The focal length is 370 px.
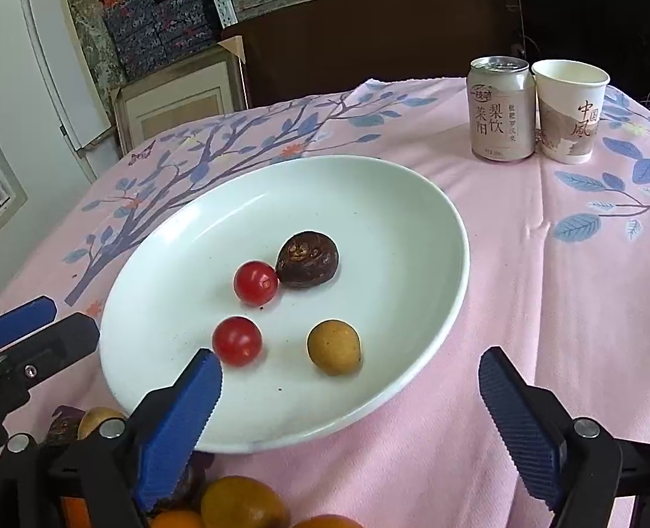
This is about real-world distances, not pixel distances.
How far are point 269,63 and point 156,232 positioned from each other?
38.53 inches

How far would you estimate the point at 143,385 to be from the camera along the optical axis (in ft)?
0.661

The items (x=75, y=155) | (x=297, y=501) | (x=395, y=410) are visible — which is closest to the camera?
(x=297, y=501)

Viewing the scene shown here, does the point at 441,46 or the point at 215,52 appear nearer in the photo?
the point at 441,46

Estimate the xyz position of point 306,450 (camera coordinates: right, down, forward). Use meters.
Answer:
(-0.011, 0.095, 0.172)

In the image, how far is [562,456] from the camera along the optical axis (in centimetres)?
6.1

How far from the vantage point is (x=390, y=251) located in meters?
0.251

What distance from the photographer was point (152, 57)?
1233mm

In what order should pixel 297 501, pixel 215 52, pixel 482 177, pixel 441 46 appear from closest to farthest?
pixel 297 501
pixel 482 177
pixel 441 46
pixel 215 52

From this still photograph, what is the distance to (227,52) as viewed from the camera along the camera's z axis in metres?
1.035

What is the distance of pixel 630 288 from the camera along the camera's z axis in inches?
6.55

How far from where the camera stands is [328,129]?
1.419 feet

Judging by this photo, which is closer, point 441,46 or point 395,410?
point 395,410

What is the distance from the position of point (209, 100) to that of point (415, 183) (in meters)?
1.111

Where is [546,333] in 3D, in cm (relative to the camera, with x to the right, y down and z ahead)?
(12.0, 3.9, 17.5)

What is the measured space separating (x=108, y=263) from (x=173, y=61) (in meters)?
1.233

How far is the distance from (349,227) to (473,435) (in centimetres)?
17.9

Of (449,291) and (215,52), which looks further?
(215,52)

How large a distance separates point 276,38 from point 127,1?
75.3 centimetres

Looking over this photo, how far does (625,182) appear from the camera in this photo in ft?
0.744

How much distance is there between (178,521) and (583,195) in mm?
339

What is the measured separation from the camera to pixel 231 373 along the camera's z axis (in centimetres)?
21.1

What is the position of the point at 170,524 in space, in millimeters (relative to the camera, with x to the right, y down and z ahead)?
(-73, 119, 128)
